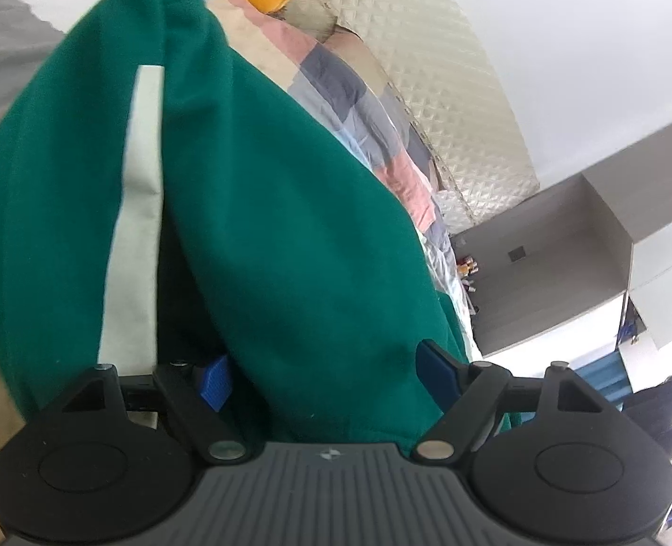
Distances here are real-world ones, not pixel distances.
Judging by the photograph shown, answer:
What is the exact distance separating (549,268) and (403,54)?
4.056 feet

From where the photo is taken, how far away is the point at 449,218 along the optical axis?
1.439 meters

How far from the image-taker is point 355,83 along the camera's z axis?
75.8 centimetres

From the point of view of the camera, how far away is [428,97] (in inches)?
41.65

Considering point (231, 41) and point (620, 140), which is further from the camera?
point (620, 140)

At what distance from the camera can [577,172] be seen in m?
1.299

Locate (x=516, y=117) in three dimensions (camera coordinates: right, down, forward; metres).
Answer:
(0.718, -0.609, 1.176)

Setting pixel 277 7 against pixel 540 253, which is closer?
pixel 277 7

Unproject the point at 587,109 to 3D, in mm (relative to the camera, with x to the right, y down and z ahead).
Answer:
(1070, -684, 1100)

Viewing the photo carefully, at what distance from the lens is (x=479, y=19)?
0.905 meters

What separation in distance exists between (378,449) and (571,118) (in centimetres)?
161.6

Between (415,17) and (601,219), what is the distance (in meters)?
1.161

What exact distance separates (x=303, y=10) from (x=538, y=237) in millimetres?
1452

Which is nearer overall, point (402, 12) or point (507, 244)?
point (402, 12)

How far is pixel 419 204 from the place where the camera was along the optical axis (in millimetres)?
949

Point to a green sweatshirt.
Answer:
[295, 231]

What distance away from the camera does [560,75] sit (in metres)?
1.018

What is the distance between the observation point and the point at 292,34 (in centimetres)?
66.4
